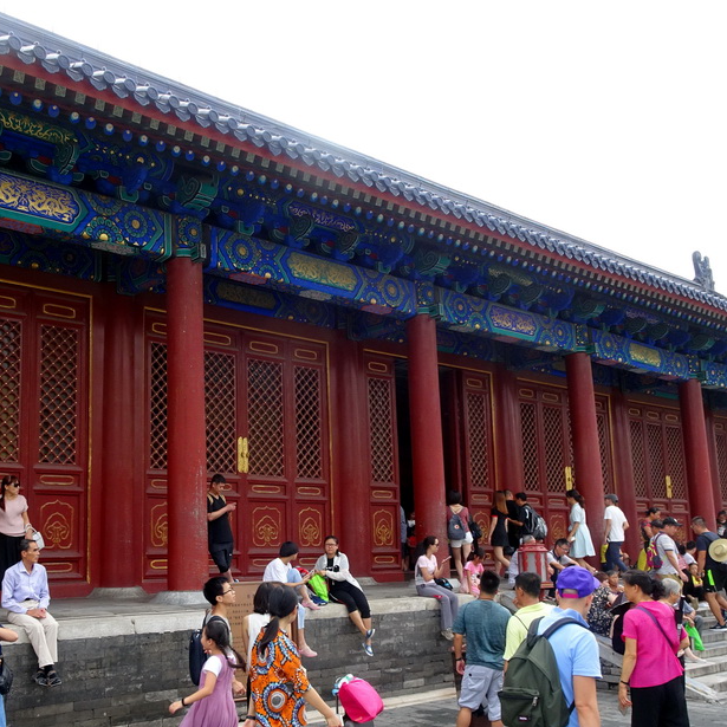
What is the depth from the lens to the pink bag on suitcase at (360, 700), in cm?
546.9
